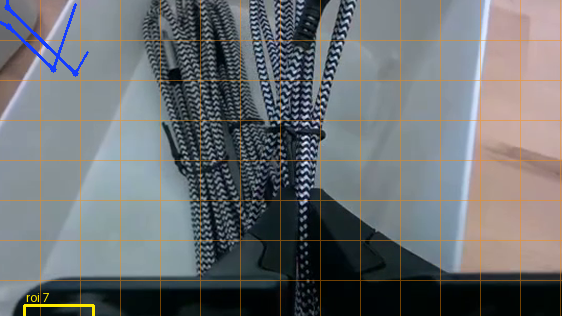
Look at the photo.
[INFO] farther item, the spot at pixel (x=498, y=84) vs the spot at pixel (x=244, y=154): The spot at pixel (x=498, y=84)
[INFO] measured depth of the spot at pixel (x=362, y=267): 6.2 cm
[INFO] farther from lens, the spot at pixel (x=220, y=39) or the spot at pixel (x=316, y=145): The spot at pixel (x=220, y=39)
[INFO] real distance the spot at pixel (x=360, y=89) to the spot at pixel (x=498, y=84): 7.9 cm
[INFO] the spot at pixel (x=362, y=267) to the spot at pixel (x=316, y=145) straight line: 4.9 cm
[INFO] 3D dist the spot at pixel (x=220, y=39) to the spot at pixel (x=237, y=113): 3.6 cm
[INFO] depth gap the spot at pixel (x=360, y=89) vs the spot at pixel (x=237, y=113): 2.5 cm
